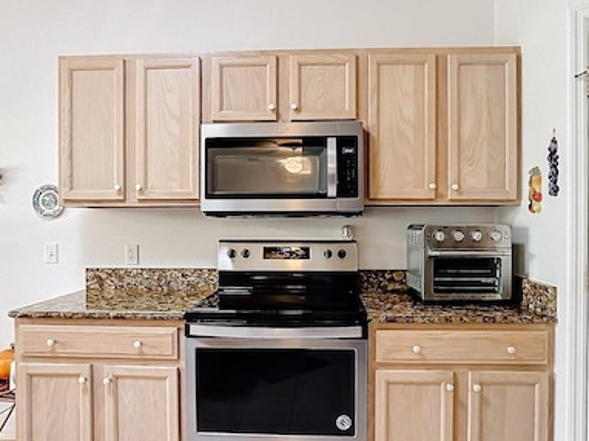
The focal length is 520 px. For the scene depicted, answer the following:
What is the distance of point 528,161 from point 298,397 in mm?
1491

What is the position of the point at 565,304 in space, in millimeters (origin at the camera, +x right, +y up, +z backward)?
(1072, -333, -2051)

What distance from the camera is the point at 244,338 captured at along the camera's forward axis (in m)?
2.21

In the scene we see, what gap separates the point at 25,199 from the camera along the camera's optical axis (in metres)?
3.06

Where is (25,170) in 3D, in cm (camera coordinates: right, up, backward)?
(-155, 29, -306)

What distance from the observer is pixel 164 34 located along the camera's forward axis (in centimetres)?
298

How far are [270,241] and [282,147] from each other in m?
0.51

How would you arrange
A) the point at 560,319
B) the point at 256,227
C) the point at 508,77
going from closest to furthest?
the point at 560,319 → the point at 508,77 → the point at 256,227

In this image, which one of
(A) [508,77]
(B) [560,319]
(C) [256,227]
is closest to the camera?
(B) [560,319]

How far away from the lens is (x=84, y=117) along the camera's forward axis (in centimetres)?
260

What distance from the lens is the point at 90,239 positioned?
3027 mm

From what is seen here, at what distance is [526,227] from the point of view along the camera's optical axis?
2.44 meters

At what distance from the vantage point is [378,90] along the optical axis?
252 centimetres

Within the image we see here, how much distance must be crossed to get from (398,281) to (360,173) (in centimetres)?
74

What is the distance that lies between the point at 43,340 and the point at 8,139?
1362 millimetres

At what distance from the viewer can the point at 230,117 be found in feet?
8.42

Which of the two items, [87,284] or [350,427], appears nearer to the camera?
[350,427]

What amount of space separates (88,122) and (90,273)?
34.9 inches

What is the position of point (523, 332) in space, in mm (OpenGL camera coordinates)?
(953, -465, -2156)

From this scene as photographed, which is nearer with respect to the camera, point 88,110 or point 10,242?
point 88,110

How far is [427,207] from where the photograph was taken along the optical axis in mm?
2832

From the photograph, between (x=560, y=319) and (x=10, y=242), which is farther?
(x=10, y=242)

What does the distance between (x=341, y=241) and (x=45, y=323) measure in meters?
1.44
